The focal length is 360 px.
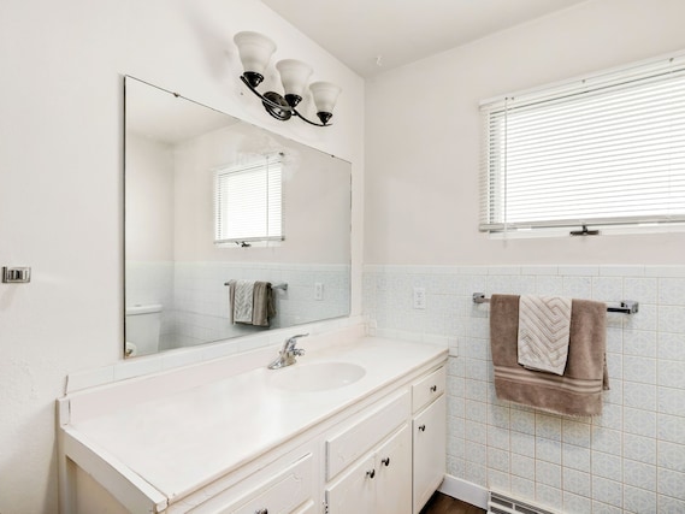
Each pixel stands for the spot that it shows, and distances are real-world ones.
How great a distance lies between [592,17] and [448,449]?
2.19m

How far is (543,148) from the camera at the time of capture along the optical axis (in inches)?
66.6

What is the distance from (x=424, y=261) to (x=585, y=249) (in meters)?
0.77

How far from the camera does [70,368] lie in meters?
1.09

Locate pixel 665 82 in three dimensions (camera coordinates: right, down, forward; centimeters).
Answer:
(131, -71, 142)

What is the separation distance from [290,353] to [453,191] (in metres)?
1.18

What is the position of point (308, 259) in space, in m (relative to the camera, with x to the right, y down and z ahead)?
(-0.17, 0.01, 1.94)

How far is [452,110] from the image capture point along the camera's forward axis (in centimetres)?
195

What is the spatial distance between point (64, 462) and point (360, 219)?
1.71 meters

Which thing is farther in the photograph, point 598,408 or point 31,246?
point 598,408

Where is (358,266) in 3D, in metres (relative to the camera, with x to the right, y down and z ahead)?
(0.10, 0.06, 2.26)

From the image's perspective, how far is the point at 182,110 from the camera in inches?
53.6

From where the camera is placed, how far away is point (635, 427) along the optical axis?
147cm

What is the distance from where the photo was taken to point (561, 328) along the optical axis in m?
1.50

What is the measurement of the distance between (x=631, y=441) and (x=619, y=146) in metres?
1.25

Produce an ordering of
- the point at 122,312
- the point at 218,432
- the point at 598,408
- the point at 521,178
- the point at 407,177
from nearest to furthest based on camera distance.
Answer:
the point at 218,432, the point at 122,312, the point at 598,408, the point at 521,178, the point at 407,177

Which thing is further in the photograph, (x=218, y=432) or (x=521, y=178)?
(x=521, y=178)

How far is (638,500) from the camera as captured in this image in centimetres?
146

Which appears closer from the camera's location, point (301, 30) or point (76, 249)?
point (76, 249)

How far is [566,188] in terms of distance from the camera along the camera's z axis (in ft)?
5.34

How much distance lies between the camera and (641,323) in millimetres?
1459

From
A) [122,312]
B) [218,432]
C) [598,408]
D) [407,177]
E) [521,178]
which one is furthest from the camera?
[407,177]

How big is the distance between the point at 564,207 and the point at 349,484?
1.46 metres
